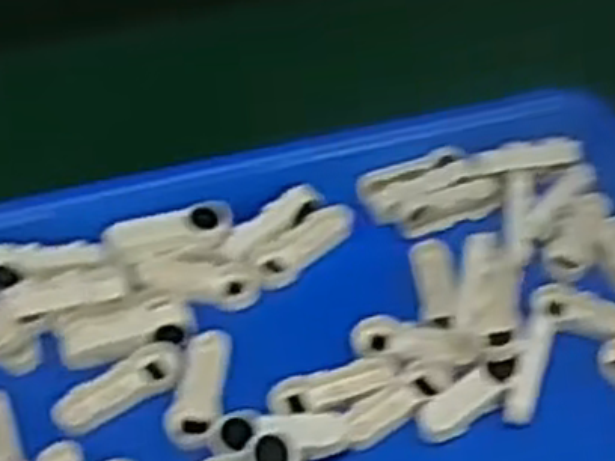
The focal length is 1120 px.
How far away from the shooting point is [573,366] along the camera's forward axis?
443 millimetres

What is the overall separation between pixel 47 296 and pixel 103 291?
2.2 cm

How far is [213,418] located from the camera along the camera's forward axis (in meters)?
0.437

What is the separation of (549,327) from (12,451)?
211 mm

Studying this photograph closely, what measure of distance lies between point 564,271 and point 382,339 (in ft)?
0.289

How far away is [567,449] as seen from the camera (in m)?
0.422

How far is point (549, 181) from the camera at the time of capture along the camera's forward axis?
19.79 inches

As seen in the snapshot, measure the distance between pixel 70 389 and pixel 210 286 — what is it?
0.241ft

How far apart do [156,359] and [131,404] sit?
2.4cm

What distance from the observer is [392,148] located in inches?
20.67

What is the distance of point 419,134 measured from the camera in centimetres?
52.9

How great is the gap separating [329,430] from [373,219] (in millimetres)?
116

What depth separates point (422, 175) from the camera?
0.504 metres

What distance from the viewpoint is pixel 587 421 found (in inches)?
16.86

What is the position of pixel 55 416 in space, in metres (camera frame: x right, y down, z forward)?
(-0.096, 0.071, 0.435)

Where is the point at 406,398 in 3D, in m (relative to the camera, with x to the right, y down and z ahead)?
(0.039, 0.066, 0.438)

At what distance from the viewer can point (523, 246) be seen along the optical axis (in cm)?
48.1

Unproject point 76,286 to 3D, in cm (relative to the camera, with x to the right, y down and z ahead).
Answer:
(-9.2, 2.4, 46.5)
